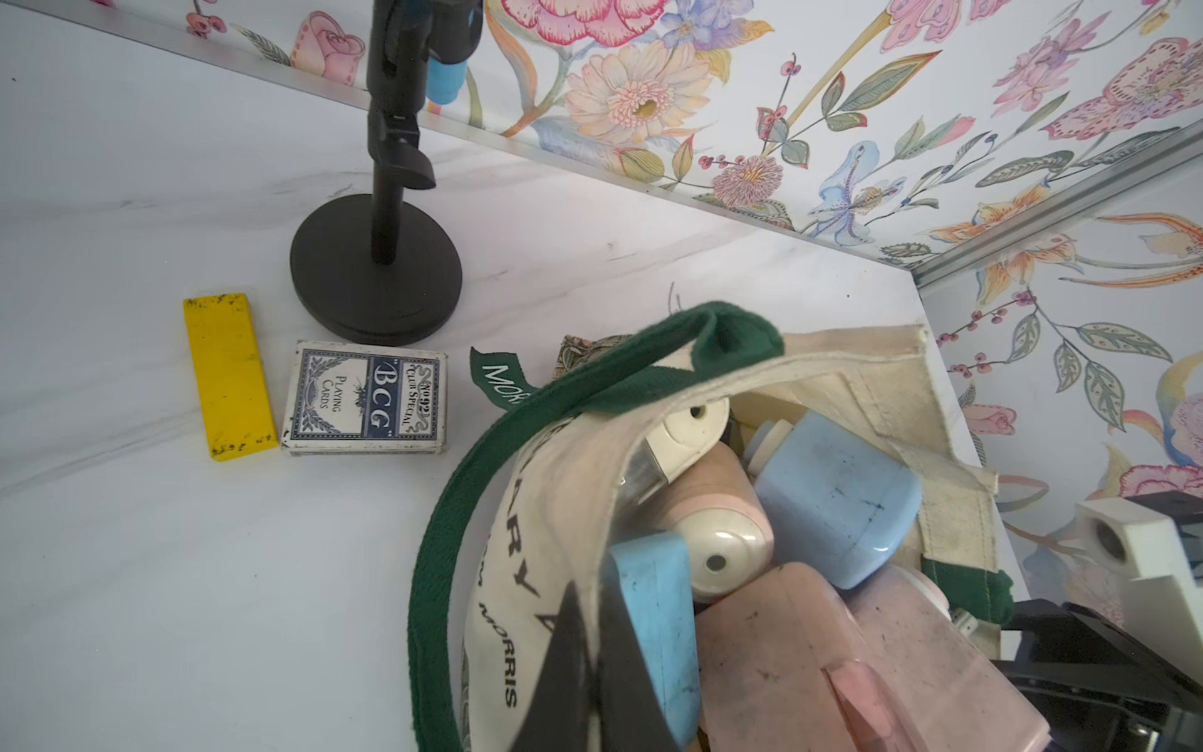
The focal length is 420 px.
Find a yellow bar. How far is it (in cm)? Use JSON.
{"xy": [240, 427], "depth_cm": 23.8}
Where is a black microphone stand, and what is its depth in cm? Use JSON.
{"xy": [378, 275], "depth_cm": 29.2}
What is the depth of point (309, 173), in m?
0.31
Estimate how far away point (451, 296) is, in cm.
31.7
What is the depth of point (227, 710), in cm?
20.9
